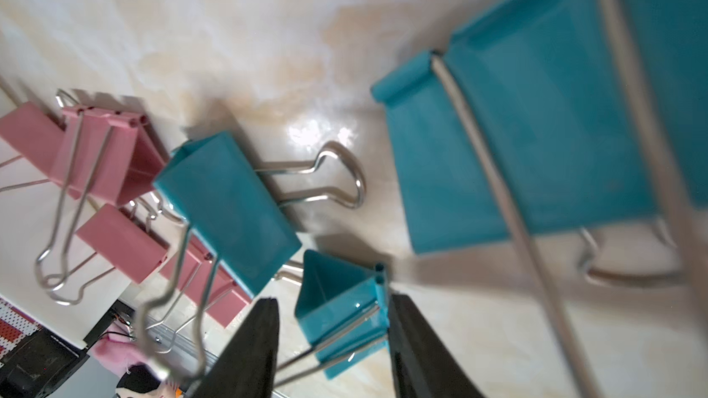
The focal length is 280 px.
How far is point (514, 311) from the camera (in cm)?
8.7
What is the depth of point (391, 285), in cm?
10.8
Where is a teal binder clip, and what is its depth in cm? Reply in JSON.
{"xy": [342, 314], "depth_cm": 9.7}
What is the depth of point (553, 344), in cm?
8.8
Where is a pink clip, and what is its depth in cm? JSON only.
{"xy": [111, 234], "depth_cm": 18.4}
